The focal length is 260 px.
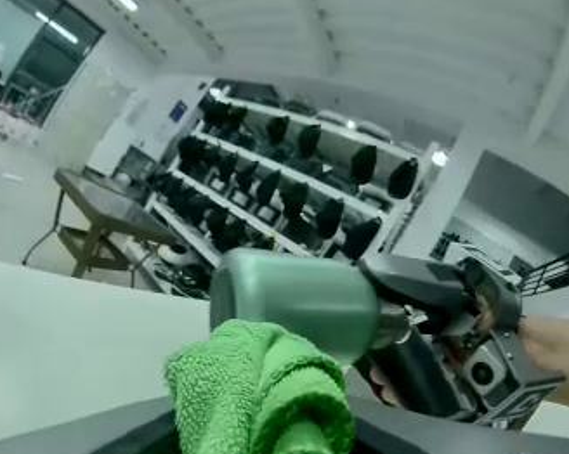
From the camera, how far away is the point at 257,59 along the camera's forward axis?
3.15m

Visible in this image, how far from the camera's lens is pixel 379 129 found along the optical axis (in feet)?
6.16

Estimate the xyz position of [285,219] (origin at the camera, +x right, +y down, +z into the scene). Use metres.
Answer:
(0.008, -0.057, 1.886)

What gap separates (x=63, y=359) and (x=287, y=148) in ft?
6.55

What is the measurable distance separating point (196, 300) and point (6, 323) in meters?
0.40

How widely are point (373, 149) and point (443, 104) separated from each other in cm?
109.3

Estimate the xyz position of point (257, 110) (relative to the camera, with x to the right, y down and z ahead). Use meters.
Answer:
(-0.205, -0.973, 2.104)

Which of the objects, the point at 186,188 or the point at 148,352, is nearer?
the point at 148,352

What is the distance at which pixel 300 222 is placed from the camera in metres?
1.80

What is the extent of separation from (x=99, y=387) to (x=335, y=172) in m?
1.92

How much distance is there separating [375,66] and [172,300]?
2770 mm

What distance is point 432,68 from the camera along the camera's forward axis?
196.1 centimetres

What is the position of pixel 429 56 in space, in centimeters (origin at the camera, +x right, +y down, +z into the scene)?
(119.0, -139.4, 187.4)

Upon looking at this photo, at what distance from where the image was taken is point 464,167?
1876mm

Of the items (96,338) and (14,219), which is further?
(14,219)

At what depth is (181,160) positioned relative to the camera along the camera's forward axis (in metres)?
2.33

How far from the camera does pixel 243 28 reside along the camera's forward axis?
2.75m

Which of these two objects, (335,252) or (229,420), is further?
(335,252)

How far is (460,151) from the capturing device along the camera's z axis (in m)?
1.90

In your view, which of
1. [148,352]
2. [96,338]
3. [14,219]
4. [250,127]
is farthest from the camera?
[250,127]

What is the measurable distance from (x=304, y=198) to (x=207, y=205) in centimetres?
76.9

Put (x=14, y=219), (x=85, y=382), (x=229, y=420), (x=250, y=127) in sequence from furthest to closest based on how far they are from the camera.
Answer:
(x=250, y=127) > (x=14, y=219) > (x=85, y=382) > (x=229, y=420)

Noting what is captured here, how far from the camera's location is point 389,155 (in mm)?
1594
